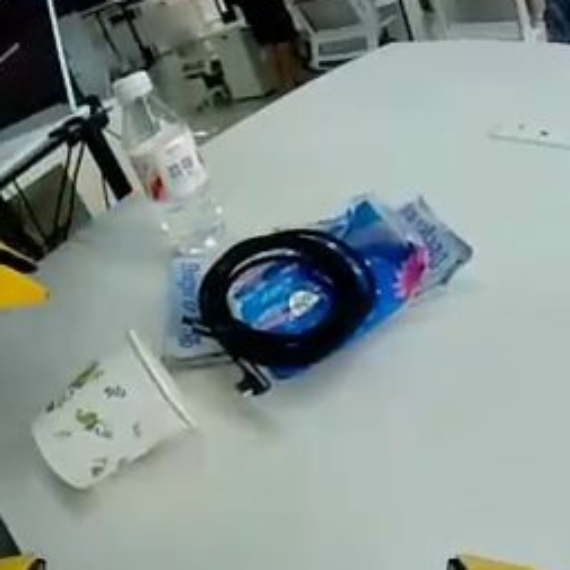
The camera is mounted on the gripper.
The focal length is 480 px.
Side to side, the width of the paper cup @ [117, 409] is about 55 millimetres.
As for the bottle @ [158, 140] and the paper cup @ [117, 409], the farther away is the bottle.
